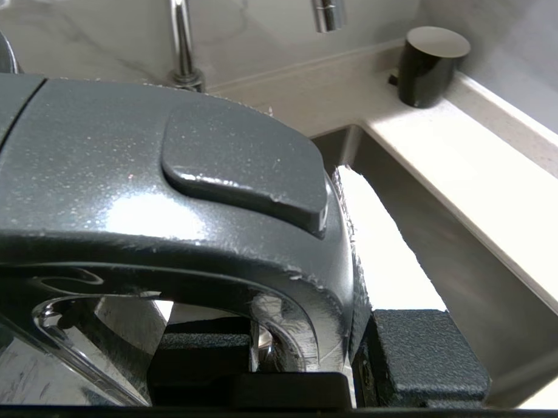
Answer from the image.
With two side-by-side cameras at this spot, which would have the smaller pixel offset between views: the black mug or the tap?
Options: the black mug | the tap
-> the black mug
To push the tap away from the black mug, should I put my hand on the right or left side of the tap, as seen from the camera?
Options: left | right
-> right
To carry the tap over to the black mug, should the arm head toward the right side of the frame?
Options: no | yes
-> yes
